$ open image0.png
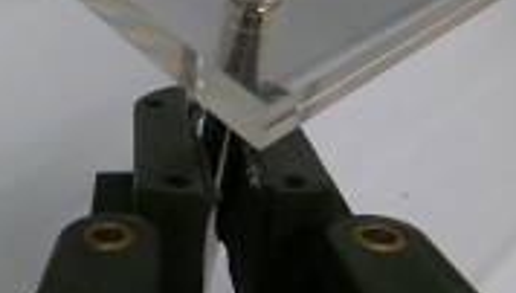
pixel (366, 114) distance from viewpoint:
0.182 meters
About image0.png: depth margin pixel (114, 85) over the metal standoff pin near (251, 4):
0.065 meters
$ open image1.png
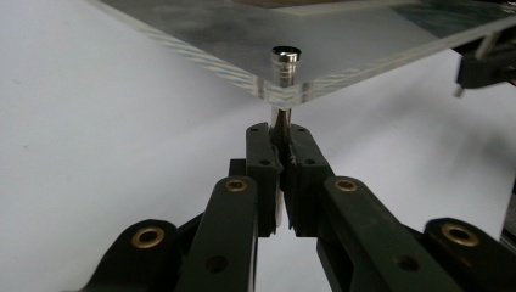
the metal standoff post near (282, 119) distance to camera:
0.098 meters
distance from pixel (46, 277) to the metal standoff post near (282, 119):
0.138 meters
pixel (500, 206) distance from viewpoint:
0.247 meters
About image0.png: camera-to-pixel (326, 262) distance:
0.077 meters
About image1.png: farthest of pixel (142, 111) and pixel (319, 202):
Pixel (142, 111)
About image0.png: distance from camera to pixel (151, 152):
0.090 meters
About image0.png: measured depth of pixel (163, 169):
0.086 meters
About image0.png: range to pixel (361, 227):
0.079 meters
